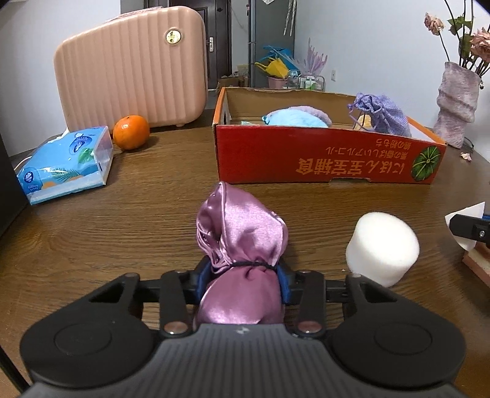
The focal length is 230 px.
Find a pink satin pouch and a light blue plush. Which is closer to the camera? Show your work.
Pink satin pouch: pixel (237, 230), depth ~ 12.8 cm
Light blue plush: pixel (293, 118), depth ~ 25.4 cm
Depths: 12.8 < 25.4
Closer: pink satin pouch
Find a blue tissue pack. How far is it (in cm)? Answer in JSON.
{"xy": [73, 162], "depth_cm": 22.3}
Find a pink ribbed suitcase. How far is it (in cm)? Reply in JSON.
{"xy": [141, 64], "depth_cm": 30.8}
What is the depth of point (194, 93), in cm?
36.1
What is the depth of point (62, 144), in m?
0.236
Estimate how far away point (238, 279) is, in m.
0.109
